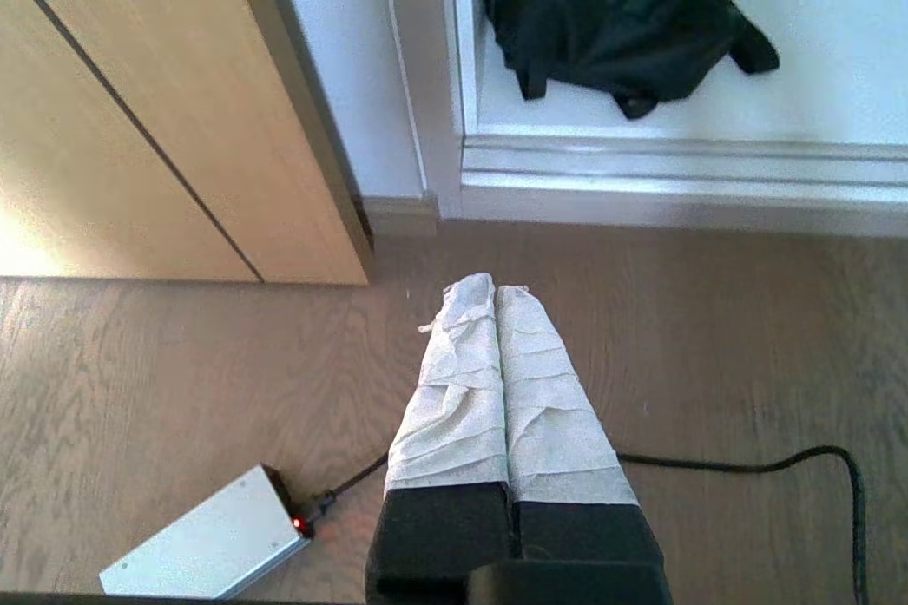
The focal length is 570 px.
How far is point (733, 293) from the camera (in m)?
0.729
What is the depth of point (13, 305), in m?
0.806
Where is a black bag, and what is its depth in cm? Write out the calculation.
Position in the image: (633, 49)
Edge pixels: (504, 59), (778, 59)
Size in pixels = 778 - 504 = 274 px
Physical size ~ 38.1 cm
Depth = focal length * physical size / size in pixels = 570 * 38.1 / 274 = 79.3 cm
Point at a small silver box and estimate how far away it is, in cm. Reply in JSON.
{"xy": [232, 539], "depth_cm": 60.4}
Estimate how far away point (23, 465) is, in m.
0.712
